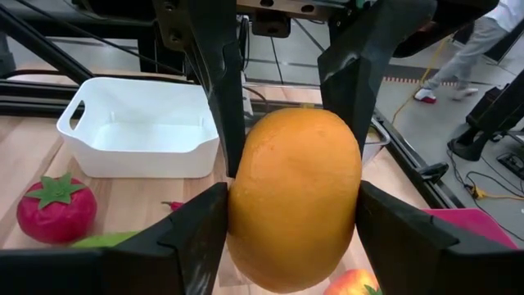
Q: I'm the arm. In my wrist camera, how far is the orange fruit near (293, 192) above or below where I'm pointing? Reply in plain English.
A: It's 0.4 inches up.
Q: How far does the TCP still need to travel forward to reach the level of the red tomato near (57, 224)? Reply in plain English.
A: Approx. 4.6 inches.
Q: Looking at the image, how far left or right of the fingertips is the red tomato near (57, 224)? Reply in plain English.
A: Estimate: 8.4 inches to the left.
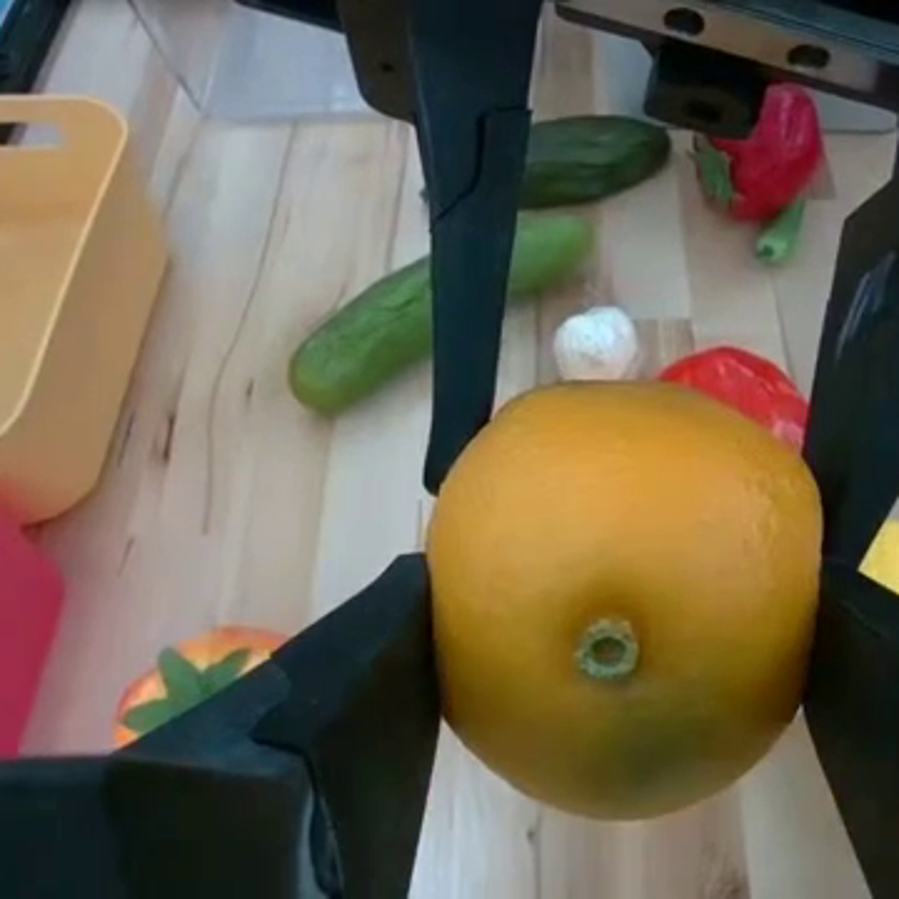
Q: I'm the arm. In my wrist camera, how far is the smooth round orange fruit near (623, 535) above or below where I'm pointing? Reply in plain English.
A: It's 0.8 inches up.
